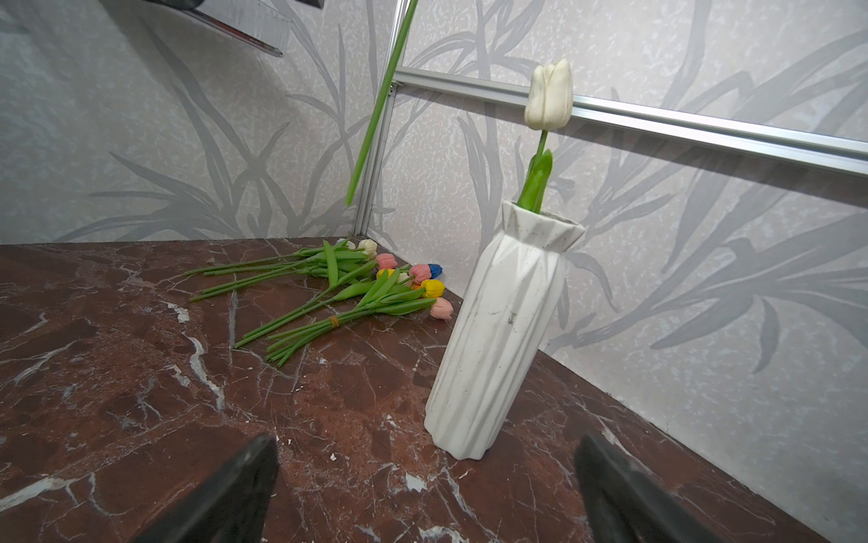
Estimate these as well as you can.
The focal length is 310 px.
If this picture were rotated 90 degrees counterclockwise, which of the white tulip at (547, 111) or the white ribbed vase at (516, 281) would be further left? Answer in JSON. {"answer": "the white tulip"}
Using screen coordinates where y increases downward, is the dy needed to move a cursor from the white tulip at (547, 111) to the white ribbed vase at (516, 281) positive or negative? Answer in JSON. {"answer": "positive"}
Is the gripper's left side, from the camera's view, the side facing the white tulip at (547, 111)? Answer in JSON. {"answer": "no"}
